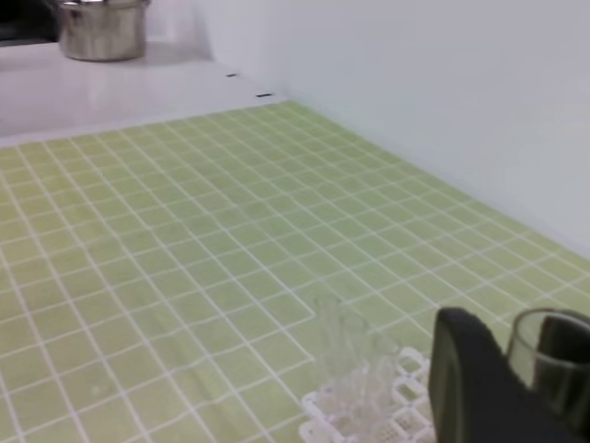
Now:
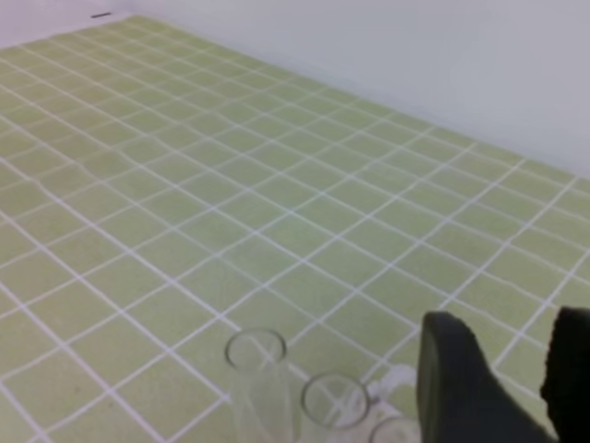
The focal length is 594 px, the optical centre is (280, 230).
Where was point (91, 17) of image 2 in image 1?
[256, 96]
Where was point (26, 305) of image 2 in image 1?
[204, 288]
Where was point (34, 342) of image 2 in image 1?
[208, 309]
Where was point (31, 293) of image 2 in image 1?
[207, 282]
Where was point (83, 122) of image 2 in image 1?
[245, 179]
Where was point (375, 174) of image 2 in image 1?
[443, 243]
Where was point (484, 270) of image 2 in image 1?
[501, 319]
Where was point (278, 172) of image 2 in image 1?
[372, 232]
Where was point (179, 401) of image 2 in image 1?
[286, 355]
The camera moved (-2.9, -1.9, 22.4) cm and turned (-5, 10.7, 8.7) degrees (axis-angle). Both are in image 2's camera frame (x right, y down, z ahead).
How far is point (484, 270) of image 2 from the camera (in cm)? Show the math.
Match in image 1: (501, 319)
Lens distortion: small
Corrected for the turn = (501, 319) rotated by (5, -10.7, -8.7) degrees = (387, 239)
Parallax in x = 387 - 484 = -97 px
Pixels from centre = 387 - 280 = 107 px
Depth = (focal length · move right - pixels from centre · move ahead) / parallax = (594 · (-2.9) - 107 · 22.4) / (-97) = (-1722.6 - 2396.8) / (-97) = -4119.4 / (-97) = 42.5 cm
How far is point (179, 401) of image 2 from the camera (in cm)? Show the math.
Match in image 1: (286, 355)
Lens distortion: small
Corrected for the turn = (286, 355) rotated by (5, -10.7, -8.7) degrees = (190, 309)
Parallax in y = 309 - 401 = -92 px
Pixels from centre = 309 - 230 = 79 px
Depth = (focal length · move down - pixels from centre · move ahead) / parallax = (594 · (-1.9) - 79 · 22.4) / (-92) = (-1128.6 - 1769.6) / (-92) = -2898.2 / (-92) = 31.5 cm
